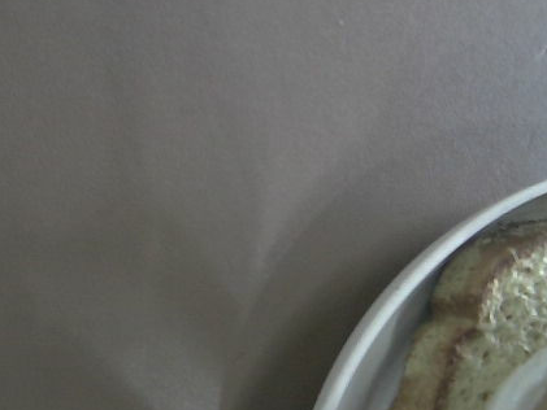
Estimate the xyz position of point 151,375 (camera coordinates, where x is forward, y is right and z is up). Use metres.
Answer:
(0.159, -0.033, -0.046)

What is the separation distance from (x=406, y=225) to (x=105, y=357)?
94 millimetres

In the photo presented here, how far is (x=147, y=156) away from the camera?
15.1cm

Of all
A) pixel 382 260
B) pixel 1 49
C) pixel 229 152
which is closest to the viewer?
pixel 1 49

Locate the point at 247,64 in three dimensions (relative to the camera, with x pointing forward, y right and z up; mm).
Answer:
(158, -7, 37)

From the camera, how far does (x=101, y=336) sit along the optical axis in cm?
15.3

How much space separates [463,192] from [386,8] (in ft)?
0.199

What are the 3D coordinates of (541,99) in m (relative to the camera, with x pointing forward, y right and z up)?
(0.197, 0.085, 0.034)

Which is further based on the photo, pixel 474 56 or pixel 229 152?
pixel 474 56

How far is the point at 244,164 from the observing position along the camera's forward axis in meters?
0.162

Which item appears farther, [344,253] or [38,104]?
[344,253]

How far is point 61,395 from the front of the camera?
15.1 centimetres

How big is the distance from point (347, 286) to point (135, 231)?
65 mm

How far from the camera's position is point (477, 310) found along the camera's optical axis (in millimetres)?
163

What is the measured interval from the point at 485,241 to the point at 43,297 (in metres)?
0.120

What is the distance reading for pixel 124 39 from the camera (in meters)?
0.146

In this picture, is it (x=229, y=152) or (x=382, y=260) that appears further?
(x=382, y=260)

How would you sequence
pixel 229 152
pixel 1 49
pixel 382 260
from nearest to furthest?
pixel 1 49
pixel 229 152
pixel 382 260

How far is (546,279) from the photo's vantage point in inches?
6.63

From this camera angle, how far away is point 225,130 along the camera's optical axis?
0.158 meters

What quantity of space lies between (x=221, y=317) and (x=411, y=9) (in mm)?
102

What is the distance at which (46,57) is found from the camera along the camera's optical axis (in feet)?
0.458

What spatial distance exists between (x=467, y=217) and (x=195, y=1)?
0.104m
